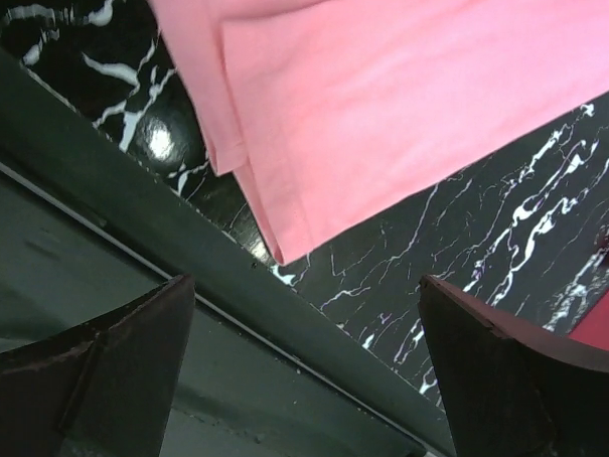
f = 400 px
Looking at this photo, what's the depth of pixel 23,446?
Answer:
About 6.3 centimetres.
Tell me the distance from the viewpoint to pixel 219,382.
Answer:
About 25.5 centimetres.
From where the camera sits, does pixel 485,71 lie nearer than pixel 16,131? (yes/no)
Answer:
No.
